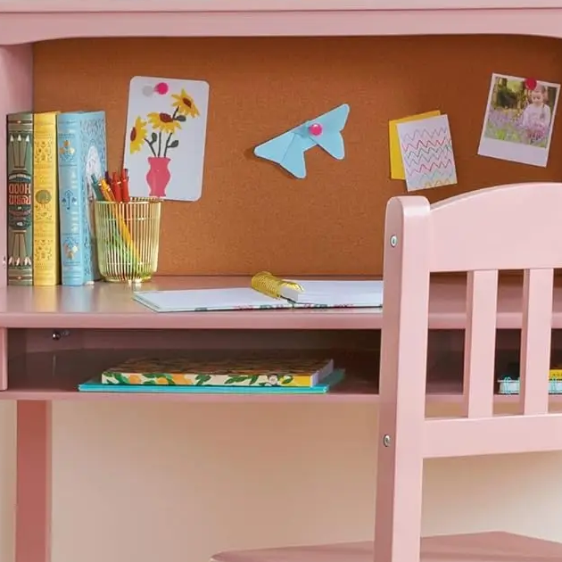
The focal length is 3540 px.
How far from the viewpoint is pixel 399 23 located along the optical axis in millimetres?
4903

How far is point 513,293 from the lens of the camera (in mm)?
5002

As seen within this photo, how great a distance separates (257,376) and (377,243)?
103 cm

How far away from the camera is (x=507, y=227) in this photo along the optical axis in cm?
364

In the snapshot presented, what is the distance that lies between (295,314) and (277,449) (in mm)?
1139

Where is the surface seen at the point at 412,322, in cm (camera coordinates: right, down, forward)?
(13, 4, 362)

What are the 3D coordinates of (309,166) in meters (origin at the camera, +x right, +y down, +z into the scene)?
(0.04, -0.17, 5.35)

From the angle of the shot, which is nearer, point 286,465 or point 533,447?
point 533,447

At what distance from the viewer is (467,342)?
3684 mm

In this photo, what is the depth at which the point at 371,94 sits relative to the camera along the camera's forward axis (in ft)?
17.4

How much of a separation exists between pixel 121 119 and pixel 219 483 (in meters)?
0.57

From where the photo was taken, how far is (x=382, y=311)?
3851mm

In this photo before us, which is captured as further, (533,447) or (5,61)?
(5,61)

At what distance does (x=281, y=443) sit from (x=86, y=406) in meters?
0.31

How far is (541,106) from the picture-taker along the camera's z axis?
5.24 m

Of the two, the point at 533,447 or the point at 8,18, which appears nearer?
the point at 533,447

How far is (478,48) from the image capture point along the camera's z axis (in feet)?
17.3

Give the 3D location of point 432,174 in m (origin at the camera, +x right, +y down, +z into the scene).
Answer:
(0.23, -0.16, 5.28)

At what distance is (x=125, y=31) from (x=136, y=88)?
1.25 feet

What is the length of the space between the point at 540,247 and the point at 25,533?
1.71 metres

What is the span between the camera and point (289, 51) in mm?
5339
